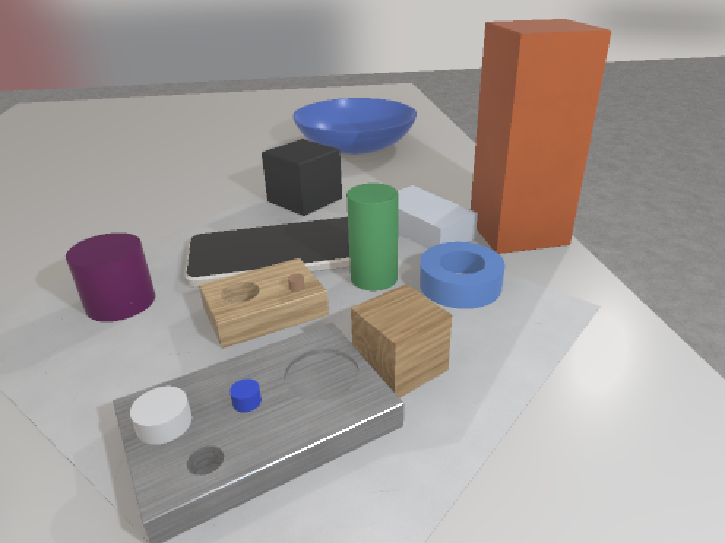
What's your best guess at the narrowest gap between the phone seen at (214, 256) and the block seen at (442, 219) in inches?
0.3 in

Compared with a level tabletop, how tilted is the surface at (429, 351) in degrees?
90 degrees

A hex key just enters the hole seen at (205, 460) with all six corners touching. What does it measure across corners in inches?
0.6 in

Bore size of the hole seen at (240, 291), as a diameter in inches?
1.0 in

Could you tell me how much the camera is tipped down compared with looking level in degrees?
32 degrees

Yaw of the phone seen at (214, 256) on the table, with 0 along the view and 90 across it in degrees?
79 degrees

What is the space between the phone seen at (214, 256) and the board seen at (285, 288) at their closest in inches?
0.3 in

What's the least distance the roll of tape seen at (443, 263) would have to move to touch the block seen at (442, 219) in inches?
0.6 in

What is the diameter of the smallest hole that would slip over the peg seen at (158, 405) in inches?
1.0 in

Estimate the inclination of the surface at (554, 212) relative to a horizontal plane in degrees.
90 degrees

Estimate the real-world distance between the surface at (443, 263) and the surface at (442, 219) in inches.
1.9 in

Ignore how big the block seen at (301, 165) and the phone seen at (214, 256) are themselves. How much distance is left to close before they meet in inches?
1.0 in

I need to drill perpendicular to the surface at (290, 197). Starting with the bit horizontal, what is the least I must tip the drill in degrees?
0 degrees

